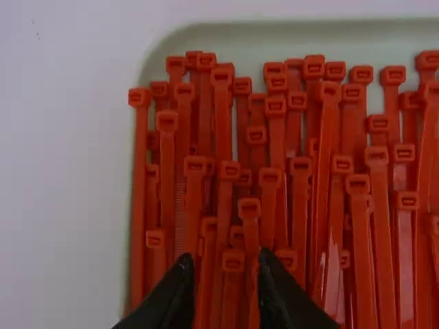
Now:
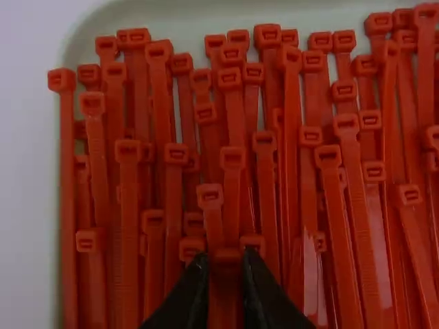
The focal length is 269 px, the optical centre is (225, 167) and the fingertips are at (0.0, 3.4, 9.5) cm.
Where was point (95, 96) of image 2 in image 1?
[170, 115]
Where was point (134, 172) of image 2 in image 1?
[199, 185]
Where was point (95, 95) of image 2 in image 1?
[170, 115]
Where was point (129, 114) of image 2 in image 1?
[194, 130]
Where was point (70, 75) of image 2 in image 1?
[148, 93]
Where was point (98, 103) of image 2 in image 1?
[172, 121]
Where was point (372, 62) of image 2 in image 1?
[416, 98]
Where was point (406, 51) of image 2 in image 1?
out of view
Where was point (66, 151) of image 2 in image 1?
[140, 160]
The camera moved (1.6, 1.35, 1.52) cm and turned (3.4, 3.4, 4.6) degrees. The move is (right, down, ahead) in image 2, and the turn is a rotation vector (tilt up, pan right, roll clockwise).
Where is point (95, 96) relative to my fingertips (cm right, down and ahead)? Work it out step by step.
In image 1: (170, 115)
Lens distortion: small
Corrected for the turn = (170, 115) rotated by (-3.4, -3.4, -4.6) degrees = (150, 136)
Shift in x = 150 - 95 = 55 px
Pixels from centre = 150 - 225 = -75 px
Depth = (focal length · move right - pixels from centre · move ahead) / shift = (269 · 1.6 - (-75) · 1.52) / 55 = (430.4 - (-114)) / 55 = 544.4 / 55 = 9.9 cm
Right of the camera = (x - centre x) · depth / focal length = (95 - 225) · 9.9 / 269 = -4.8 cm
Down from the camera = (y - centre y) · depth / focal length = (96 - 167) · 9.9 / 269 = -2.6 cm
From the fingertips = (right, down, depth) - fingertips = (-4.8, -2.6, 9.9) - (0.0, 3.4, 9.5) = (-4.8, -6.0, 0.4) cm
Is that point where the fingertips would close? no
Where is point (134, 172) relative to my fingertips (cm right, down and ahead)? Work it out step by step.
In image 1: (199, 185)
Lens distortion: small
Corrected for the turn = (199, 185) rotated by (-3.4, -3.4, -4.6) degrees = (185, 204)
Shift in x = 185 - 134 = 51 px
Pixels from centre = 185 - 225 = -40 px
Depth = (focal length · move right - pixels from centre · move ahead) / shift = (269 · 1.6 - (-40) · 1.52) / 51 = (430.4 - (-60.8)) / 51 = 491.2 / 51 = 9.6 cm
Right of the camera = (x - centre x) · depth / focal length = (134 - 225) · 9.6 / 269 = -3.2 cm
Down from the camera = (y - centre y) · depth / focal length = (172 - 167) · 9.6 / 269 = 0.2 cm
From the fingertips = (right, down, depth) - fingertips = (-3.2, 0.2, 9.6) - (0.0, 3.4, 9.5) = (-3.2, -3.2, 0.1) cm
Is that point where the fingertips would close? no
